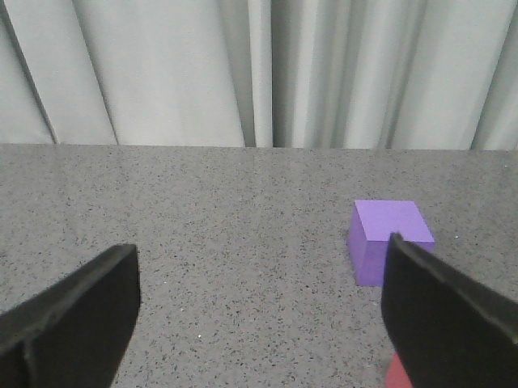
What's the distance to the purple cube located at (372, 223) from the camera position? 376 mm
